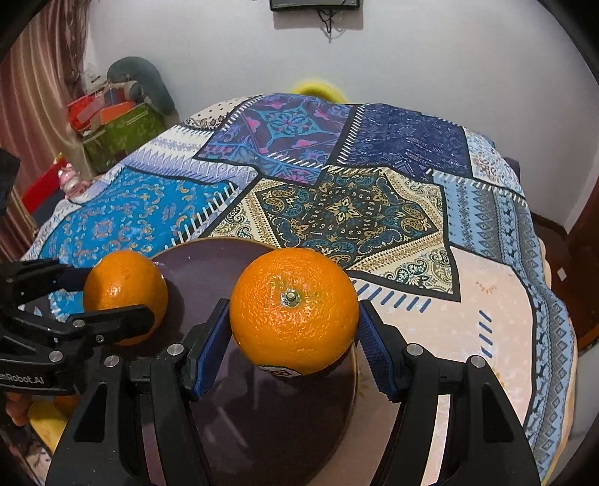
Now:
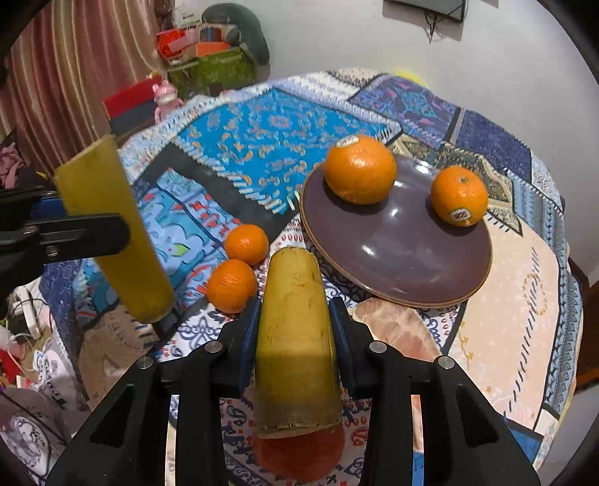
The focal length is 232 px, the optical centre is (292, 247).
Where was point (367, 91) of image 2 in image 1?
[222, 132]
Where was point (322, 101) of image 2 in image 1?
[167, 169]
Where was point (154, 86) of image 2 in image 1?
[59, 172]
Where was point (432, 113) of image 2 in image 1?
[315, 128]
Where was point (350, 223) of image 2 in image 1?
hidden
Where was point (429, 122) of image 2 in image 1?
[308, 143]
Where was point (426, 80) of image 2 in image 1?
[334, 84]
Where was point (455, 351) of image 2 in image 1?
out of view
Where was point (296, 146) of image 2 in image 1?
hidden
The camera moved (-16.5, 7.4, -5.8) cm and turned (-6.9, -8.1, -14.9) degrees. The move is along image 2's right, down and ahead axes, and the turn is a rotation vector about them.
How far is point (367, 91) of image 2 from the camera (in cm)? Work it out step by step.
Match in image 1: (222, 132)
Lens distortion: too large to triangulate
Depth: about 37.5 cm
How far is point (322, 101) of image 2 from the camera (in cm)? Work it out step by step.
Match in image 1: (167, 169)
Lens distortion: too large to triangulate
Depth: about 37.0 cm
